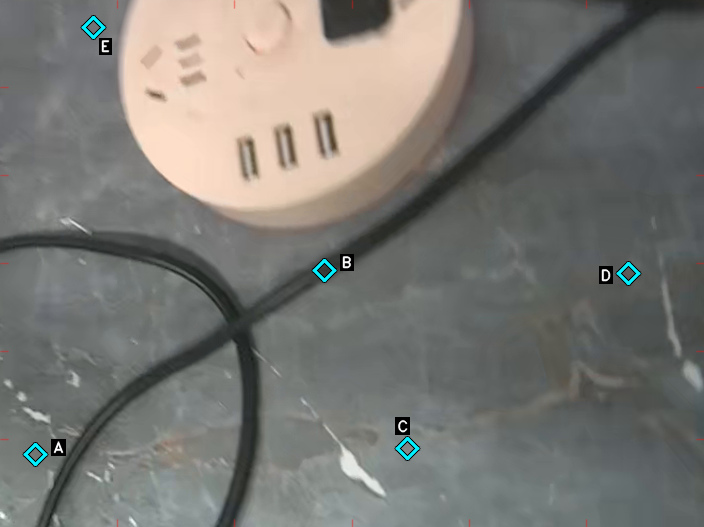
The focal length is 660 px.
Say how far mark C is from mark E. About 194 millimetres
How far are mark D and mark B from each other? About 78 millimetres
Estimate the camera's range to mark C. About 213 millimetres
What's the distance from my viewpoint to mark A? About 241 millimetres
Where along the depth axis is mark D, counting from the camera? About 208 millimetres
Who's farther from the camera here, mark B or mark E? Mark E
